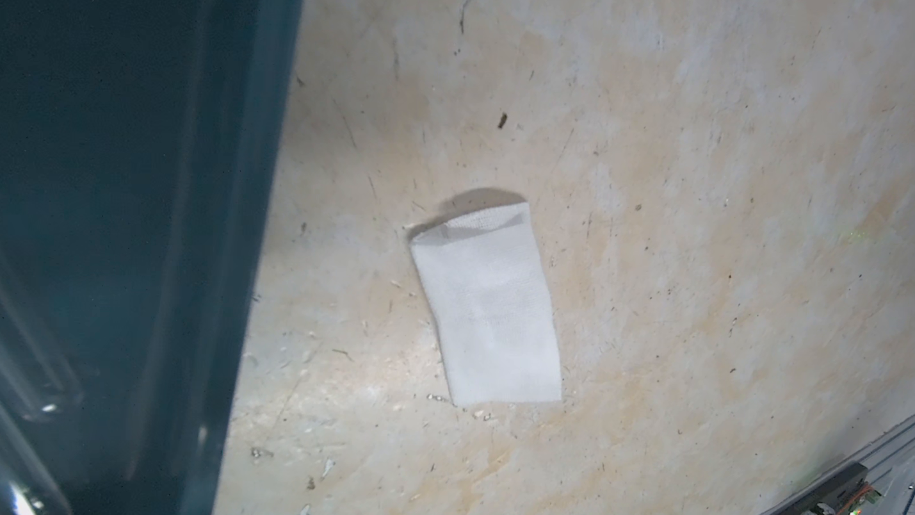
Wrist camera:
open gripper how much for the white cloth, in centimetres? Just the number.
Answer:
4.9
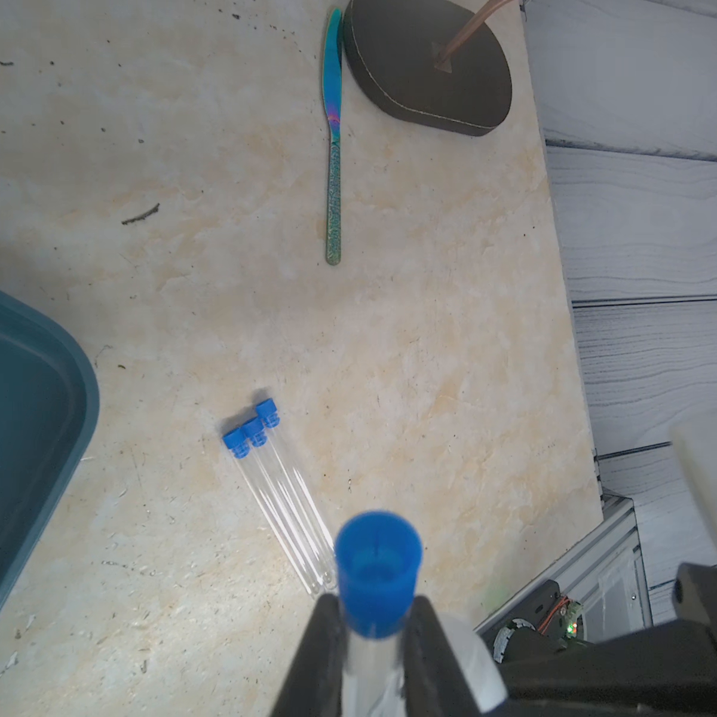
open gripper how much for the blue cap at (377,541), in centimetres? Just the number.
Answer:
1.4
